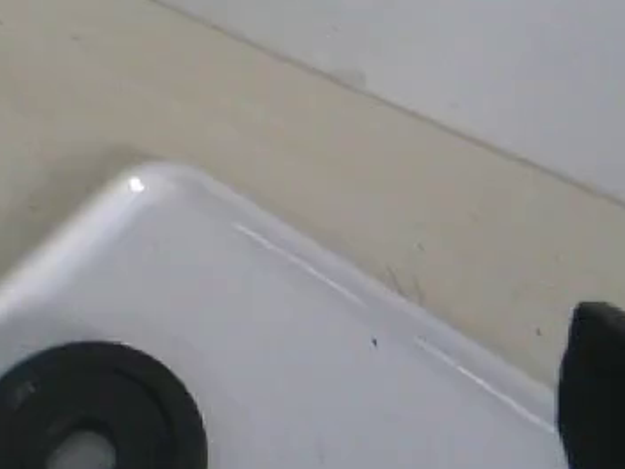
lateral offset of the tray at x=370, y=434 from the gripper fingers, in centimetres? 6.1 centimetres to the right
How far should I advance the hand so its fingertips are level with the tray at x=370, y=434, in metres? about 0.183 metres
